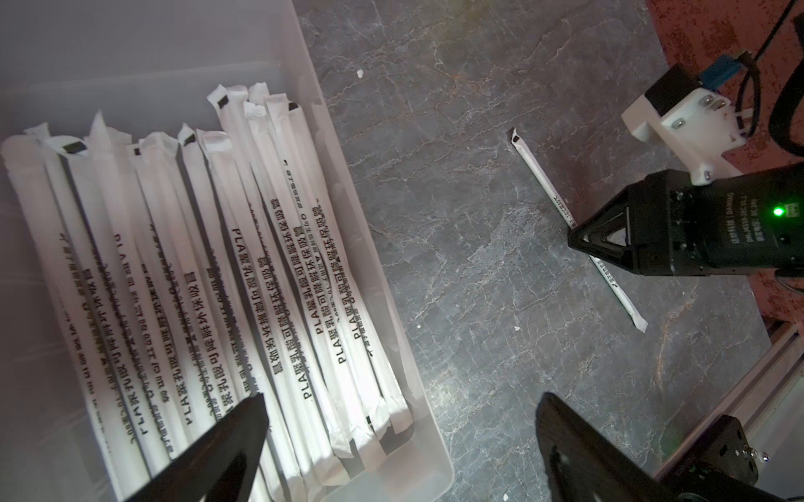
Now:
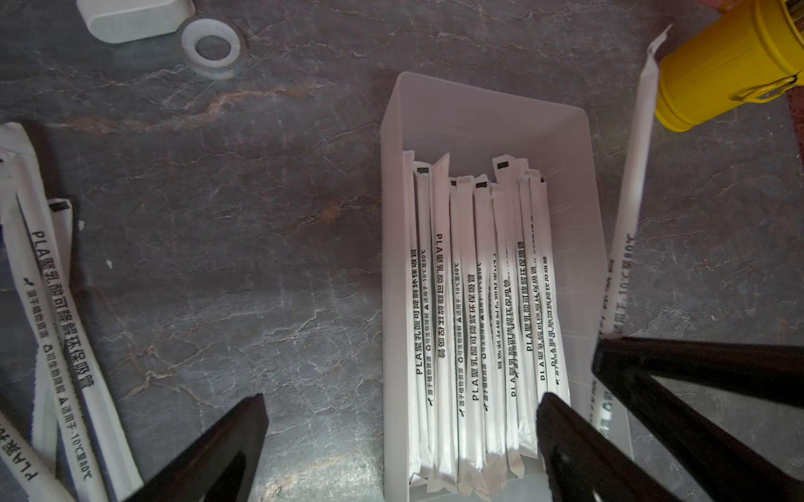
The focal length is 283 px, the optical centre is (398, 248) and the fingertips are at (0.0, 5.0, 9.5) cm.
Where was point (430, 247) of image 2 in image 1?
[113, 256]
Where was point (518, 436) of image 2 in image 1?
[328, 439]
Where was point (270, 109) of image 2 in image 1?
out of view
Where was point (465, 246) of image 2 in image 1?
[179, 235]
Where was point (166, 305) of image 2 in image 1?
out of view
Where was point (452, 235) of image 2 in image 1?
[154, 224]
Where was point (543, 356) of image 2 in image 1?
[337, 333]
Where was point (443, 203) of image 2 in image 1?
[114, 188]
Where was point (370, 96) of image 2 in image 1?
out of view
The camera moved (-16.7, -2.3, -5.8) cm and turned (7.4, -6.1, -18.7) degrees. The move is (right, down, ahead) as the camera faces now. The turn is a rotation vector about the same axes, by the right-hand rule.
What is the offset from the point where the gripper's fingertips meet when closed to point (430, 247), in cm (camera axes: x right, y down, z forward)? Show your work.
Same point in image 1: (113, 256)
Lens distortion: small
With the camera's turn undone = (113, 256) rotated by (-7.4, 6.1, 18.7) degrees = (175, 211)
Shift in x = 175 - 430 = -255 px
Pixels from centre = 175 - 398 = -223 px
Depth = (focal length * move right - pixels from centre * move ahead) / shift = (283 * (-16.7) - (-223) * (-5.8)) / (-255) = (-4726.1 - 1293.4) / (-255) = -6019.5 / (-255) = 23.6 cm
Right of the camera = (x - centre x) * depth / focal length = (430 - 398) * 23.6 / 283 = 2.7 cm
Down from the camera = (y - centre y) * depth / focal length = (247 - 248) * 23.6 / 283 = -0.1 cm
Offset = (right, down, depth) - fingertips = (2.7, -0.1, 23.6) - (0.0, 5.0, 9.5) = (2.7, -5.1, 14.1) cm
Would closing now pinch that exact spot? no
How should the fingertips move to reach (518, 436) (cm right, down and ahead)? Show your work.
Same point in image 1: (328, 439)
Lens distortion: small
With the camera's turn undone = (328, 439) rotated by (-7.4, 6.1, 18.7) degrees = (287, 458)
Shift in x = 287 - 518 = -231 px
Pixels from centre = 287 - 398 = -111 px
Depth = (focal length * move right - pixels from centre * move ahead) / shift = (283 * (-16.7) - (-111) * (-5.8)) / (-231) = (-4726.1 - 643.8) / (-231) = -5369.9 / (-231) = 23.2 cm
Right of the camera: about 9.9 cm
Down from the camera: about 14.5 cm
Offset = (right, down, depth) - fingertips = (9.9, 14.5, 23.2) - (0.0, 5.0, 9.5) = (9.9, 9.5, 13.7) cm
Would closing now pinch that exact spot? no
